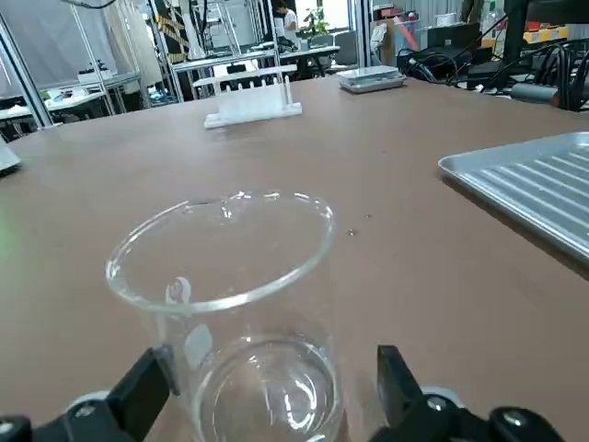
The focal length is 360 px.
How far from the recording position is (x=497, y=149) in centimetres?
38.4

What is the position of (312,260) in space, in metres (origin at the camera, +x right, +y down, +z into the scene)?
(0.010, 0.023, 0.219)

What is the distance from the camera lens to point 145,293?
0.705 feet

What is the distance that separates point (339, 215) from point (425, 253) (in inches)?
3.82

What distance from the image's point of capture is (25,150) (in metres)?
0.894

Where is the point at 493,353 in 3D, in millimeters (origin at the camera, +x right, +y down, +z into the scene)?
(101, 66, 180)

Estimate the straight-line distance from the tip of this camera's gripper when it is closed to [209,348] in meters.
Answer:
0.047

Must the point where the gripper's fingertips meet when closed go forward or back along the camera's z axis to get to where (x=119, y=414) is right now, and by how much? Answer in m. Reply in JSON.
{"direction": "back", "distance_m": 0.052}

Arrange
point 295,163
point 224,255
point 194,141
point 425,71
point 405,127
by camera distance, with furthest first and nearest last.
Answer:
1. point 425,71
2. point 194,141
3. point 405,127
4. point 295,163
5. point 224,255

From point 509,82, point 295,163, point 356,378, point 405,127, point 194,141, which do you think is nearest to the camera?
point 356,378

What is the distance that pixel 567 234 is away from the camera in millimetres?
255

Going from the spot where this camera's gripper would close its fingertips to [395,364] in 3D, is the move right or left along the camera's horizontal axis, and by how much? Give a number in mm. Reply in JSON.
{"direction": "right", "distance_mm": 42}

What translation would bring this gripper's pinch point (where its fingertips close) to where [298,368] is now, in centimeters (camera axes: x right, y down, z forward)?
(1.0, 2.0, 2.6)

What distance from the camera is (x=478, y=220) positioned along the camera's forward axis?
0.961 feet

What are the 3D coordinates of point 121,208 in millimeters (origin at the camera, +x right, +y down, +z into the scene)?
(-216, -17, 439)

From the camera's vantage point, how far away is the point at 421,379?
173 mm

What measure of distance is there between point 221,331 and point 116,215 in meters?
0.301

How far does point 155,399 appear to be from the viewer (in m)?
0.125

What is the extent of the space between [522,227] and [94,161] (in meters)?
0.704

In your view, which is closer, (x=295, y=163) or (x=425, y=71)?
(x=295, y=163)

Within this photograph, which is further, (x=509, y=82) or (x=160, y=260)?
(x=509, y=82)

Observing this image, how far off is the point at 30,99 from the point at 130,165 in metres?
0.890

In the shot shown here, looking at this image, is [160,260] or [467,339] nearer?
[467,339]

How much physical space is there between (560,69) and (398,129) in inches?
10.48

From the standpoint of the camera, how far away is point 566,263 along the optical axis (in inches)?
9.08

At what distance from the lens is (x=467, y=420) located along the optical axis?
0.312 ft

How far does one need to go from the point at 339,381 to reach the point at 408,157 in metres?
0.341
